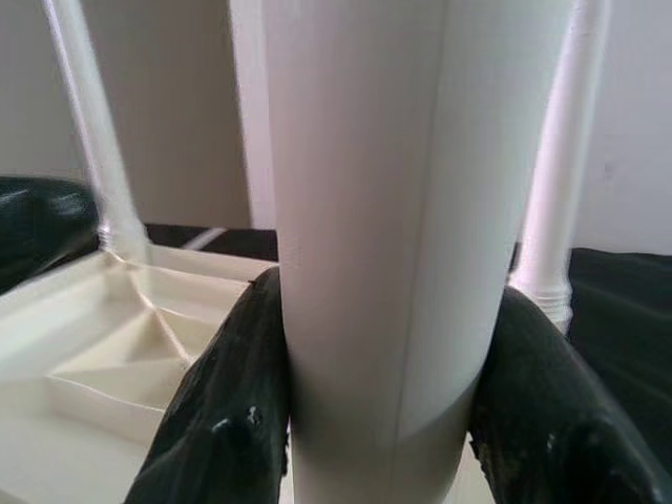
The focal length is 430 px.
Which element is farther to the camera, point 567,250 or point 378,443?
point 567,250

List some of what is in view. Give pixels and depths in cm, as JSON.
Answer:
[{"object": "leg", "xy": [373, 231], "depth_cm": 5.4}]

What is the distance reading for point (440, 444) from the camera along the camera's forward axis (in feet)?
0.226

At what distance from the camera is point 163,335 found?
341 millimetres

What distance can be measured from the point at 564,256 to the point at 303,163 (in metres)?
0.285

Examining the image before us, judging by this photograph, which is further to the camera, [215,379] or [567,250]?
[567,250]

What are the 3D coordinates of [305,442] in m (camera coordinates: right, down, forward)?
(-0.005, 0.035, 0.074)

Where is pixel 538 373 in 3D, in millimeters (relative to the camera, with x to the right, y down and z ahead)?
(29, 18, 60)

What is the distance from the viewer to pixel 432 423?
66 mm

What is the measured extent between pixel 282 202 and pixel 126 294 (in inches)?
15.27

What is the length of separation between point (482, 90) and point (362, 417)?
4.9 centimetres

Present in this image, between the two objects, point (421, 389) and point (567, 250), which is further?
point (567, 250)

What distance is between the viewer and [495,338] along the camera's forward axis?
0.067 metres

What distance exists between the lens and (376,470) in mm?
69

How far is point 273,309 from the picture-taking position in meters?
0.070

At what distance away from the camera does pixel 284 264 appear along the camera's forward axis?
64 mm

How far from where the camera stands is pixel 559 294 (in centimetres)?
29.7
